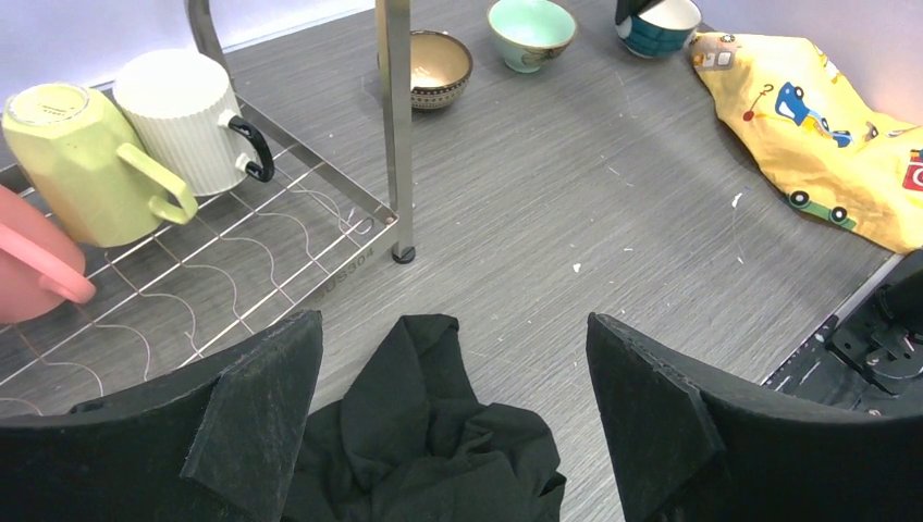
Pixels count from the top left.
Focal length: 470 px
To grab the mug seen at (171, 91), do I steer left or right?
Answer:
Left
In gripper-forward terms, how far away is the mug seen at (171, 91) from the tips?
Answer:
25.8 centimeters
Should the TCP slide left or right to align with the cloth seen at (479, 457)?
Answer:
Right
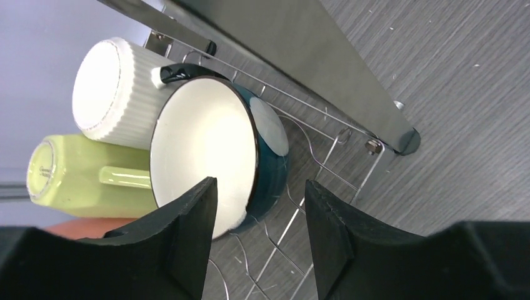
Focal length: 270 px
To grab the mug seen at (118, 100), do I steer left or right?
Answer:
Left
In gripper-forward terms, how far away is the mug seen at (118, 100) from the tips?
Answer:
7.0 centimeters
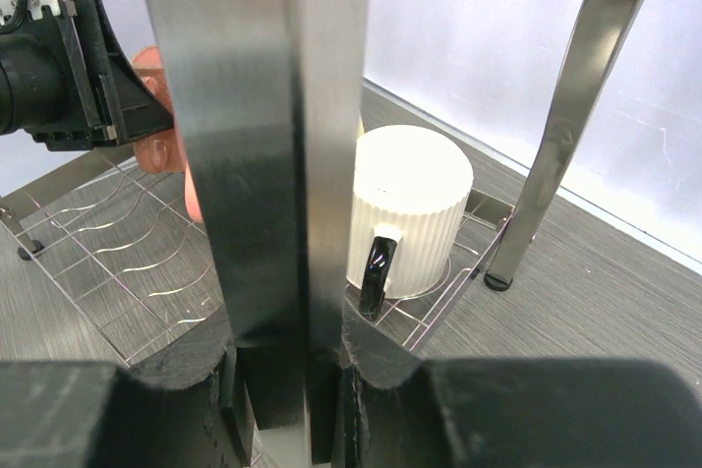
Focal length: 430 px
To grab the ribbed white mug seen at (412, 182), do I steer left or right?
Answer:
Right
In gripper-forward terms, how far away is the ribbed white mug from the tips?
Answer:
11.3 centimeters
